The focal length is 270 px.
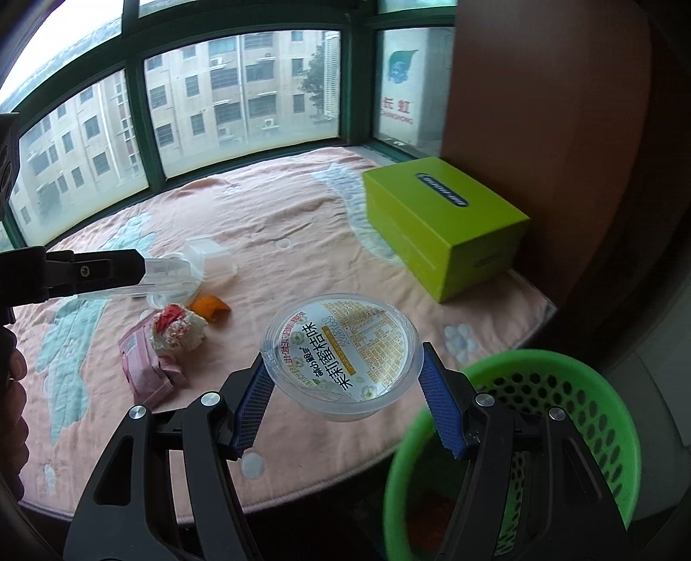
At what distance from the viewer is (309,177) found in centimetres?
57.6

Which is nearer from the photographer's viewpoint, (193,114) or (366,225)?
(366,225)

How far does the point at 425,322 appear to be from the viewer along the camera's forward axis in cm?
28.2

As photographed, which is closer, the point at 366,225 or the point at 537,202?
the point at 537,202

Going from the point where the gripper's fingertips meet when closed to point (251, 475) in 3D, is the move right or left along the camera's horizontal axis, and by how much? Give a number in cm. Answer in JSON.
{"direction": "left", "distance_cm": 8.1}

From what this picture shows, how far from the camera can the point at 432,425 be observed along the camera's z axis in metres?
0.172

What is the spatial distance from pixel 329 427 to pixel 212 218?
428mm

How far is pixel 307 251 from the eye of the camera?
0.376 metres

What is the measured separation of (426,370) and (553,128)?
1.066ft

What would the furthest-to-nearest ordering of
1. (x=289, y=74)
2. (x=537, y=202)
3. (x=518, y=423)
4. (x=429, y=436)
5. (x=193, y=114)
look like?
(x=289, y=74) → (x=193, y=114) → (x=537, y=202) → (x=429, y=436) → (x=518, y=423)

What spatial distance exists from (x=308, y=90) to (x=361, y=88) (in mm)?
160

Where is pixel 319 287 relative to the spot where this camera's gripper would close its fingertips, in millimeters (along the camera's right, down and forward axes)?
(-36, -26, 196)

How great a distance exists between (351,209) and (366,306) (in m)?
0.367

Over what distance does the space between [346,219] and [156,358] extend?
1.144 ft

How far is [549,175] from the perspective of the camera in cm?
24.4

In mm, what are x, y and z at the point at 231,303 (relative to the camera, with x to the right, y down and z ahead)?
(-143, 31, 305)

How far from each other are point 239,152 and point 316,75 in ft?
1.073

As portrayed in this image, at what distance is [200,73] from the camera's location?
17.95 inches

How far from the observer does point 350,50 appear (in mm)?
561

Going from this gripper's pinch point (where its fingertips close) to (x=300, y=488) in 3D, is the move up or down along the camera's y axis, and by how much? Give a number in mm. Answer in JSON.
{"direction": "down", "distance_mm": 131}

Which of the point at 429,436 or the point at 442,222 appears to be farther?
the point at 442,222

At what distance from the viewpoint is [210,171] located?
636 millimetres

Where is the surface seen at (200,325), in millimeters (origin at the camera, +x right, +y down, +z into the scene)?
(-152, 48, 242)

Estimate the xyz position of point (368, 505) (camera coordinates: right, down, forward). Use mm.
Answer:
(30, 339, 288)

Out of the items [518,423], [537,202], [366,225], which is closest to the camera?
[518,423]

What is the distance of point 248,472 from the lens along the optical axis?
16.7cm

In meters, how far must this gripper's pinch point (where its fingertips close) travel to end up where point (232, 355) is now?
0.178
